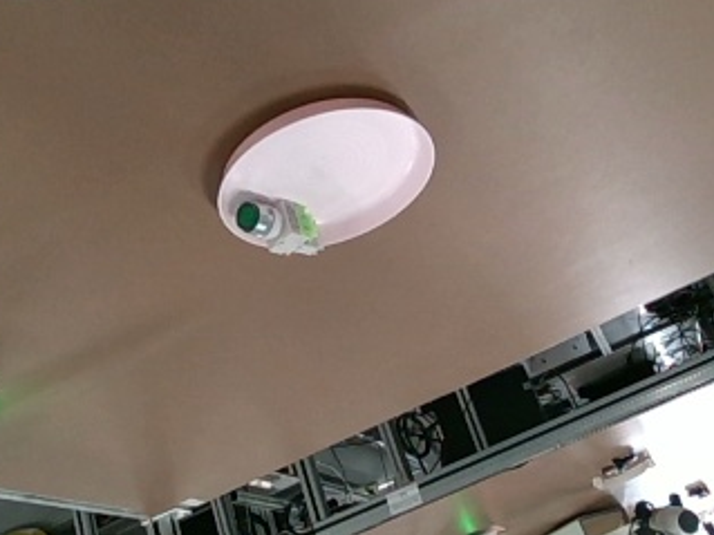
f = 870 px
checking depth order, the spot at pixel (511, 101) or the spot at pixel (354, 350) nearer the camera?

the spot at pixel (511, 101)

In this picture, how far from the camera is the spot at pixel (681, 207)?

~0.99 metres

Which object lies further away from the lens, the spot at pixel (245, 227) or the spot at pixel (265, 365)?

the spot at pixel (265, 365)

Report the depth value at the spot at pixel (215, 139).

~0.66 metres

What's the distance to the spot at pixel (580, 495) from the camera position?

~2.38 metres

